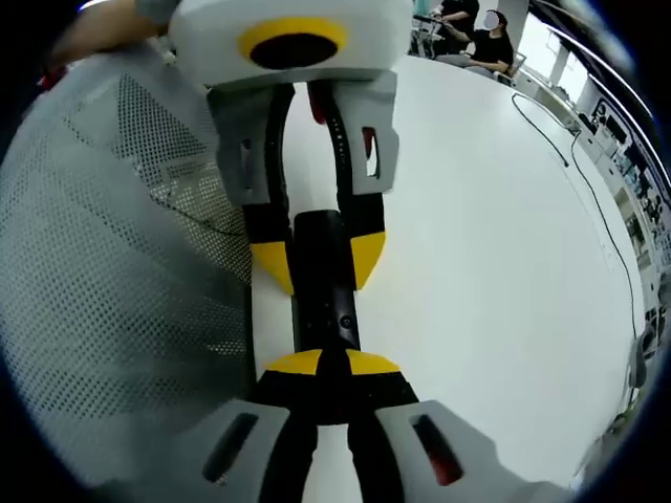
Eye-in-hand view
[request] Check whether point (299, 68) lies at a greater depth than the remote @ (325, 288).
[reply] No.
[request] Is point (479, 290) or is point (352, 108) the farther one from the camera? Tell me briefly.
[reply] Point (479, 290) is the more distant one.
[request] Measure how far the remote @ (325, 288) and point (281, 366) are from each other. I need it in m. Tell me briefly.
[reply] I get 0.060 m.
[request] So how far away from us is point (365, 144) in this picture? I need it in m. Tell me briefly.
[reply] 0.095 m from the camera.
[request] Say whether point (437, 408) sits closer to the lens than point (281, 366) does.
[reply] Yes.
